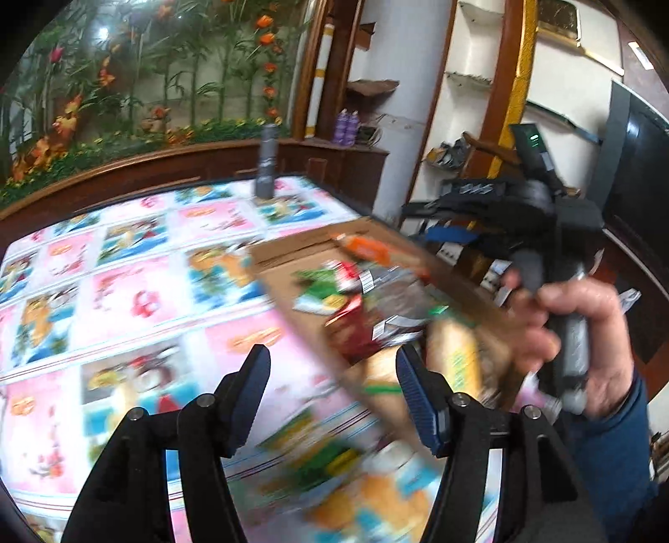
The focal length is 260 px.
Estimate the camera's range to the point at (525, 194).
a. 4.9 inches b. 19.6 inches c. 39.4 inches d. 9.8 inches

a.

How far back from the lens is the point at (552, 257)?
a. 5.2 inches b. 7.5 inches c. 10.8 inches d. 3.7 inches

a.

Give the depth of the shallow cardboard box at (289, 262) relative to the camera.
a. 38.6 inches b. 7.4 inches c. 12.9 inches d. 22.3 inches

c.

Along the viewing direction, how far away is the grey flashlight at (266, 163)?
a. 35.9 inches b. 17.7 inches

b.

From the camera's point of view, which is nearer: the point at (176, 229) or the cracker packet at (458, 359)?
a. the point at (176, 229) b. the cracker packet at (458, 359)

b.

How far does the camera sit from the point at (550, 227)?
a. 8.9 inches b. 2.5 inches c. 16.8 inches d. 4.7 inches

d.

